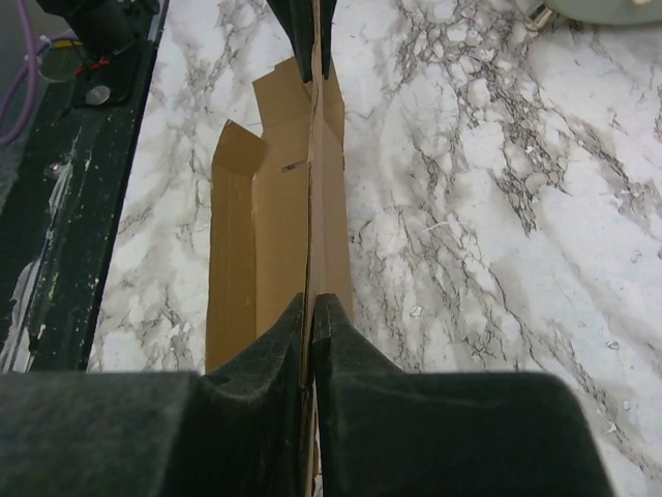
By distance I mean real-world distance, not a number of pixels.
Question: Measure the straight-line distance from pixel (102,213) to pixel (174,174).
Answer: About 80mm.

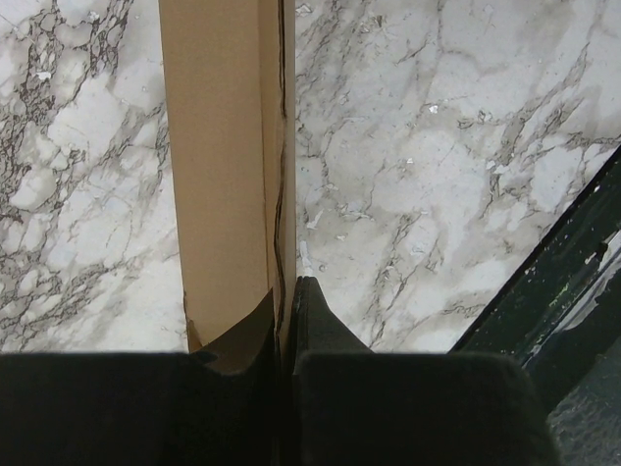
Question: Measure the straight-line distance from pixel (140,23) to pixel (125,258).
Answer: About 176mm.

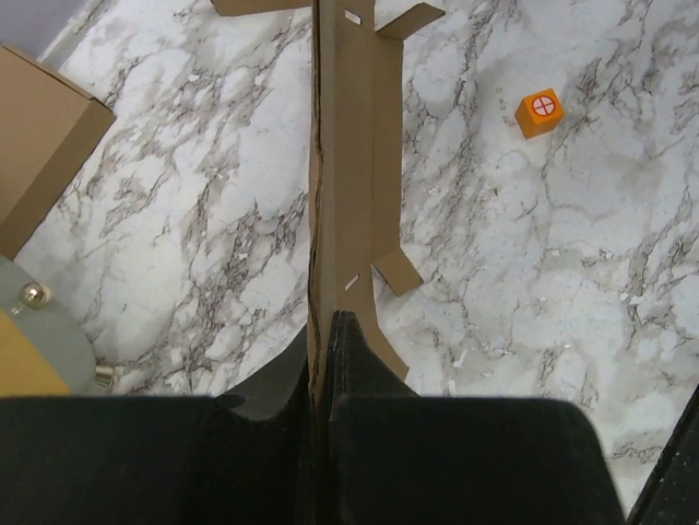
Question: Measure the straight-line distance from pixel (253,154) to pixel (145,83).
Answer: About 153mm.

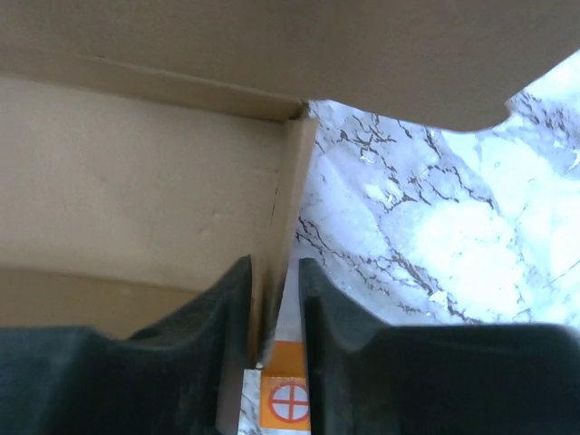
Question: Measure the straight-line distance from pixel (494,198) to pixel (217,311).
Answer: About 143mm.

